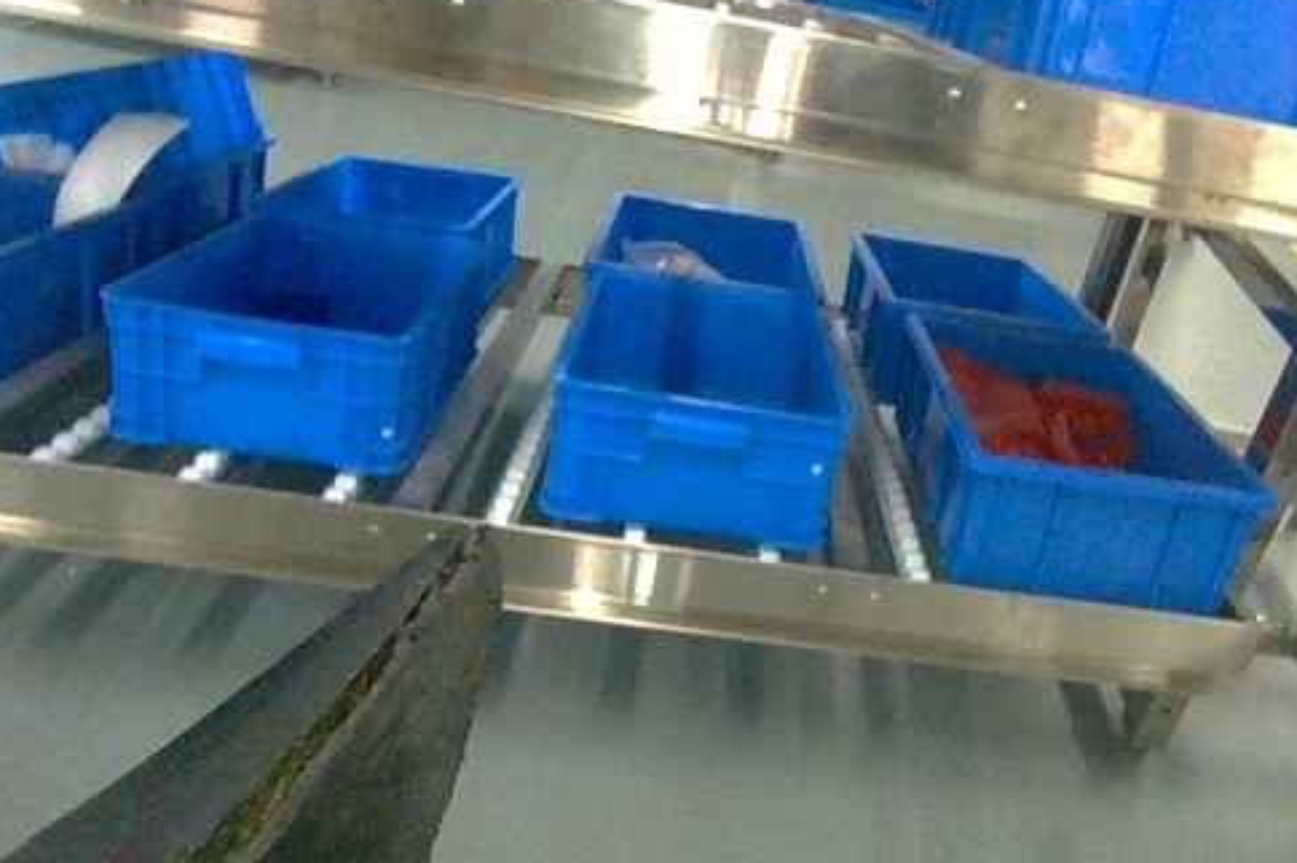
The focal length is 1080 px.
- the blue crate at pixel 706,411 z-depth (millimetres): 1150
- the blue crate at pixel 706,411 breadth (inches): 12.3
